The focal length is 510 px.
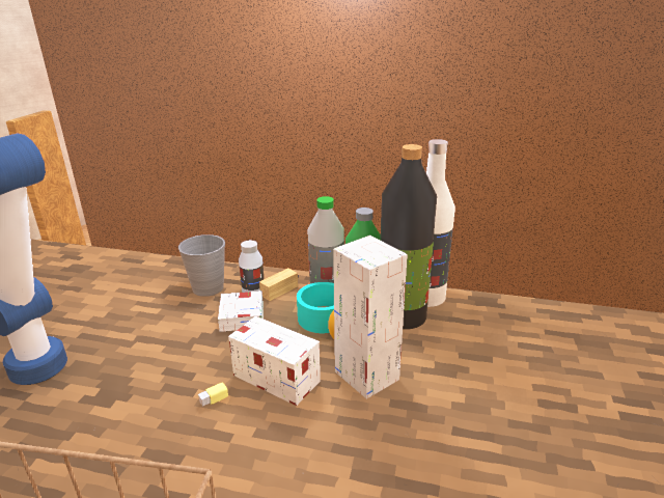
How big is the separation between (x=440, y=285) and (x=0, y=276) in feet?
2.267

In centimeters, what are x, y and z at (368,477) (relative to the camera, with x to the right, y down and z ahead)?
(4.5, 27.8, 61.8)

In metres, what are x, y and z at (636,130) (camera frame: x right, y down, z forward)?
(0.661, -0.258, 1.103)

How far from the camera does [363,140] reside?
126.4 centimetres

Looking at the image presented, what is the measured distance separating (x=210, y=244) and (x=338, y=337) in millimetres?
390

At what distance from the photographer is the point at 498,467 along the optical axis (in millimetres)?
629

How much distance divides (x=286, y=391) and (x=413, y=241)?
0.301 meters

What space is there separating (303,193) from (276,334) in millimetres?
680

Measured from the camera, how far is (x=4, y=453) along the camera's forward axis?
2.157 feet

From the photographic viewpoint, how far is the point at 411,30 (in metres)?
1.125

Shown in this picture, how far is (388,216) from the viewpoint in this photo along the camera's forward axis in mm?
804

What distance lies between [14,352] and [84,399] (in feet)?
0.449

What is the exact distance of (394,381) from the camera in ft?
2.506

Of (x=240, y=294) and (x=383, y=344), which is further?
(x=240, y=294)

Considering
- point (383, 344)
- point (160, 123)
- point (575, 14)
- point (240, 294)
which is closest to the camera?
point (383, 344)

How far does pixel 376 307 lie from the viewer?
672 millimetres

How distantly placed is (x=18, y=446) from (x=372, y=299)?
0.408 m

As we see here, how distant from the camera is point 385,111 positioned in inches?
47.99

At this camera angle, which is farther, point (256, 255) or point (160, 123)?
point (160, 123)

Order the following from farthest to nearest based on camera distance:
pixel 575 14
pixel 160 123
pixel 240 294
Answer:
1. pixel 160 123
2. pixel 575 14
3. pixel 240 294

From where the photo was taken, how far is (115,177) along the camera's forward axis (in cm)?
150.2

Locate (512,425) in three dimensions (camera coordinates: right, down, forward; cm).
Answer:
(24.4, 23.9, 68.8)

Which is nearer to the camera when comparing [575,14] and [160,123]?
[575,14]
